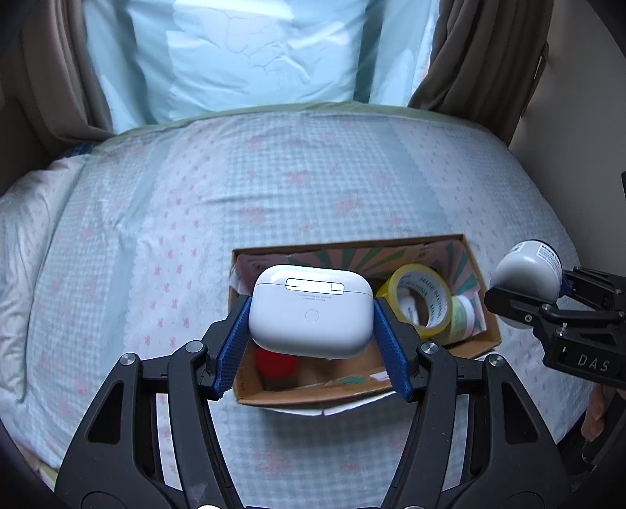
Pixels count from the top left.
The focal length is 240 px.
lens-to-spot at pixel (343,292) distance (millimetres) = 104
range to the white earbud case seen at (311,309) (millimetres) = 98
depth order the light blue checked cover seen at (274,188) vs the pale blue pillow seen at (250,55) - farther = pale blue pillow
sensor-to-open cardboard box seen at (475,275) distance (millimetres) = 269
